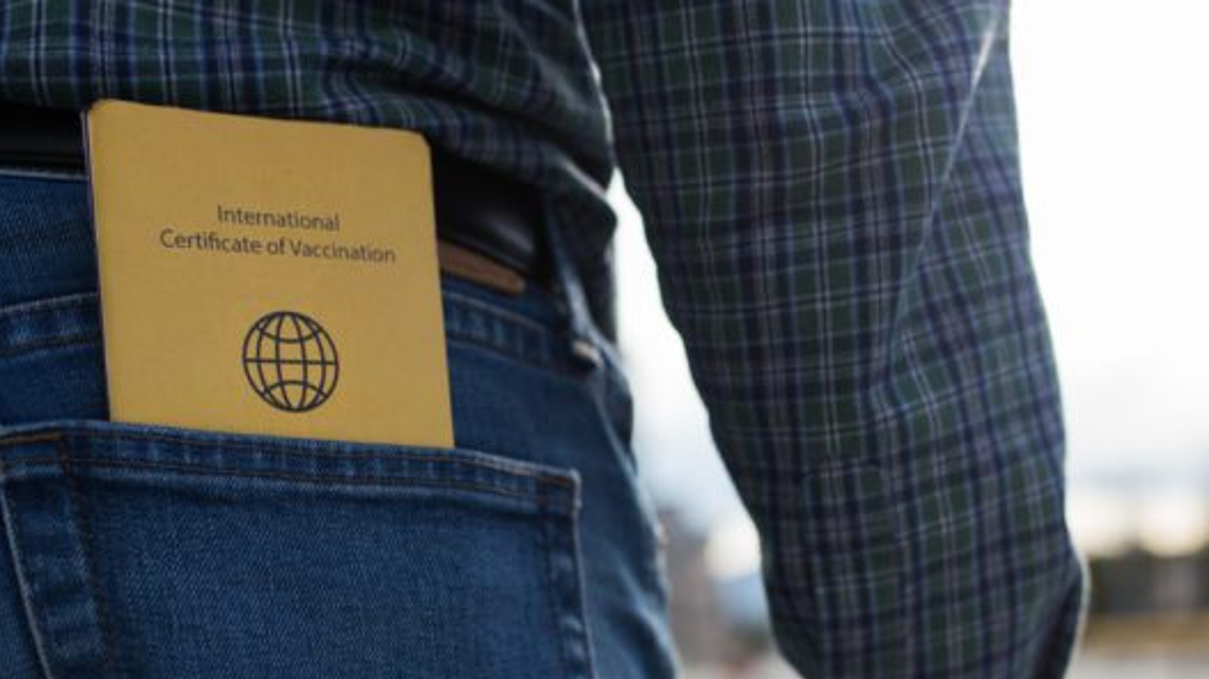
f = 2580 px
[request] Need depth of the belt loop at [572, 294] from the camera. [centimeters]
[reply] around 74.9 centimeters
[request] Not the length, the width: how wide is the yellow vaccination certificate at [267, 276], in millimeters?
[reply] around 95 millimeters
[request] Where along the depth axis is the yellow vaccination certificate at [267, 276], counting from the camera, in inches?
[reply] around 27.3 inches
